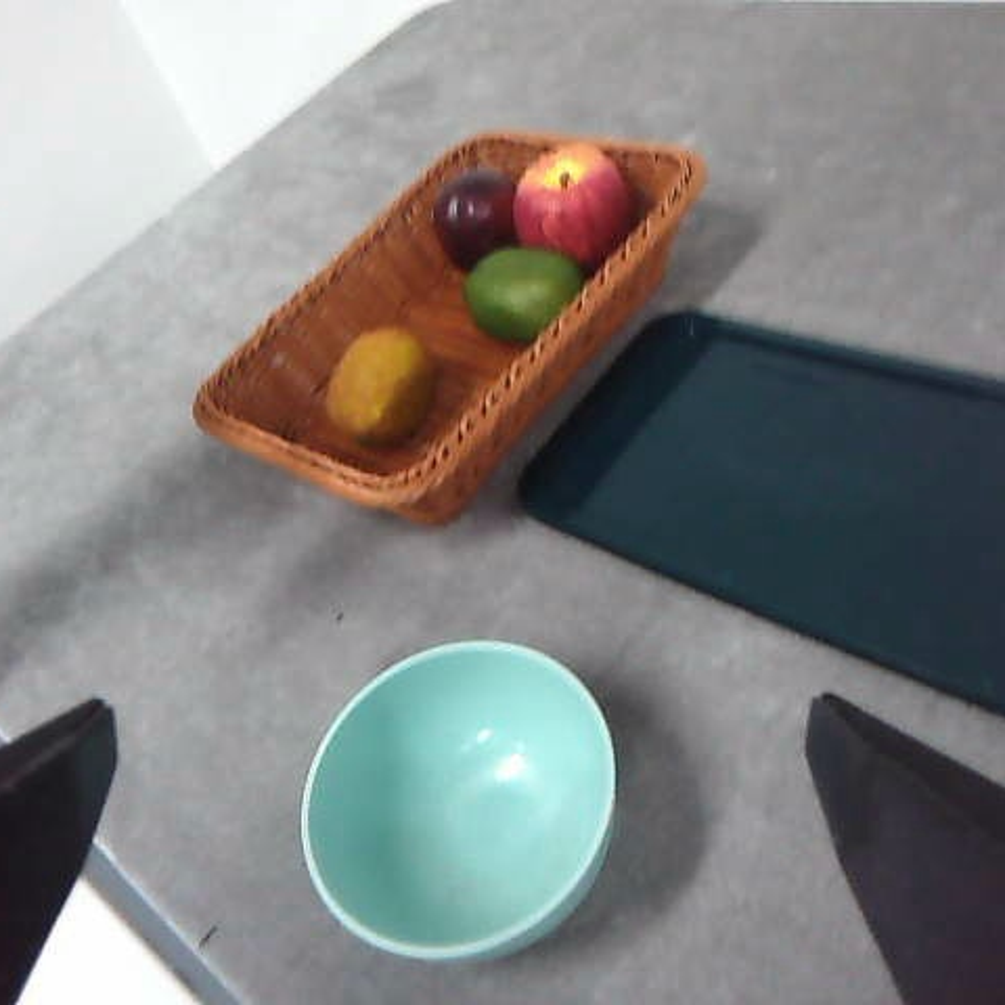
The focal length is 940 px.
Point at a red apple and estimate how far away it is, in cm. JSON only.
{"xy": [570, 199], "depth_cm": 53.5}
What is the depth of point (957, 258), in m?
0.51
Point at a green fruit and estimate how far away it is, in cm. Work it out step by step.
Location: (522, 294)
Edge pixels: (480, 327), (556, 252)
Apparent size = √((556 - 480)² + (327 - 252)²) = 107 px
Actual size ≈ 6.1 cm
Depth = focal length · actual size / apparent size = 940 · 6.1 / 107 = 53.6 cm
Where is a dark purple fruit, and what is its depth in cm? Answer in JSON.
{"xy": [476, 212], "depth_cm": 57.9}
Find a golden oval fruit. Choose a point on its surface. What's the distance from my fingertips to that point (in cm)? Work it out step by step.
Where the fingertips would meet: pixel (468, 726), depth ≈ 12.3 cm
Golden oval fruit: pixel (382, 380), depth ≈ 51.3 cm
Ahead = object depth - fingertip depth = 51.3 - 12.3 = 39.0 cm
Right of the fingertips ≈ -4.4 cm
Down from the fingertips ≈ -9.5 cm
Total distance = √(ahead² + right² + down²) = √(39.0² + (-4.4)² + (-9.5)²) = 40.4 cm
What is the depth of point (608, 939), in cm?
35.1
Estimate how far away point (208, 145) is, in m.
1.53
